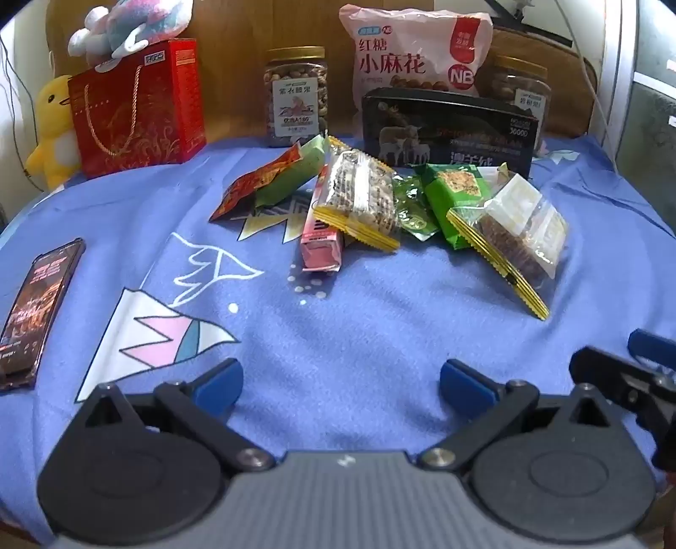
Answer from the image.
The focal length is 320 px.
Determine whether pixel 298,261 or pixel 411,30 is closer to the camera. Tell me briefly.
Of the two, pixel 298,261 and pixel 411,30, the one nearest the camera is pixel 298,261.

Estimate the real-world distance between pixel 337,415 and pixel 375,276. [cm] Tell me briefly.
Between pixel 337,415 and pixel 375,276, the distance is 9 centimetres.

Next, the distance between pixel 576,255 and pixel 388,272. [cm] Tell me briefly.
In the real scene, pixel 576,255 and pixel 388,272 are separated by 17 centimetres, point to point.

